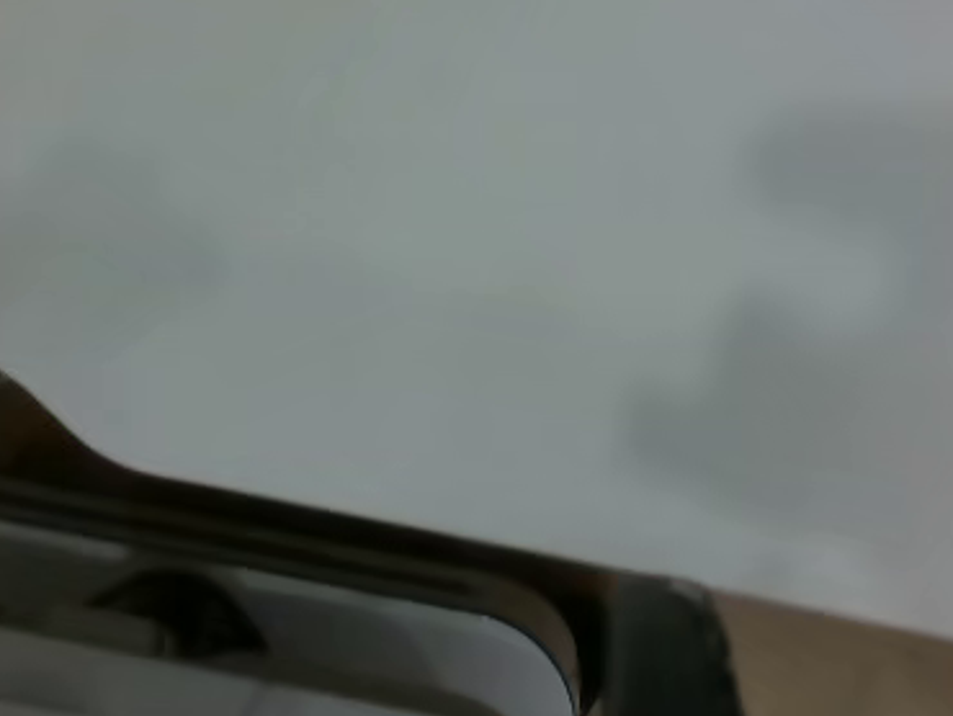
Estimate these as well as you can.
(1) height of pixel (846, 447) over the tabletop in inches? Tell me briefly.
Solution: Its height is 0 inches.
